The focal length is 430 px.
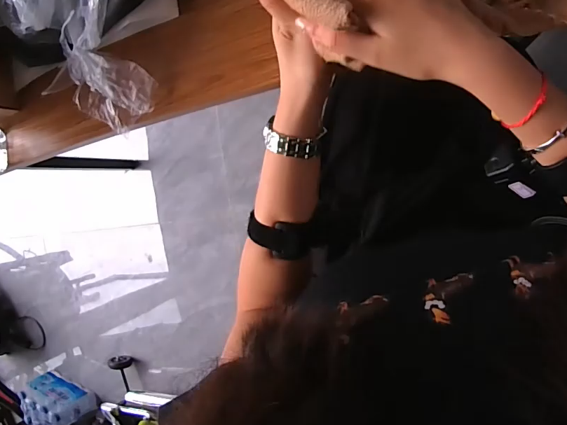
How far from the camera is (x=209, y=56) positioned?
0.385m

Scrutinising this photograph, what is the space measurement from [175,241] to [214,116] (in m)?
0.394

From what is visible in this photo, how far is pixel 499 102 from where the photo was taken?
0.271 m

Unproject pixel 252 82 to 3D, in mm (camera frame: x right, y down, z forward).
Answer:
(-30, -116, 378)

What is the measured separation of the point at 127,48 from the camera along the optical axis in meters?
0.416

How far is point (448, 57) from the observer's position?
0.854 ft

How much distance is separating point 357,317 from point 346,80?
457 millimetres

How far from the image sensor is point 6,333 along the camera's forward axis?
1.595 meters

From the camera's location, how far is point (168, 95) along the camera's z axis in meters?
0.405

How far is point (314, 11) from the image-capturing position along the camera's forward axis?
258mm

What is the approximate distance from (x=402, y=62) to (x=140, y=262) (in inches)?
47.15

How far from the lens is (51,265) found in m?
1.445

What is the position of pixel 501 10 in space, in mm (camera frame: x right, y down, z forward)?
(172, -159, 284)

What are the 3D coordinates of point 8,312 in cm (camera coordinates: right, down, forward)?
(-121.0, 47.8, 157.3)

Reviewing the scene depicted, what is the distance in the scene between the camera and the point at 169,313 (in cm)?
132.5
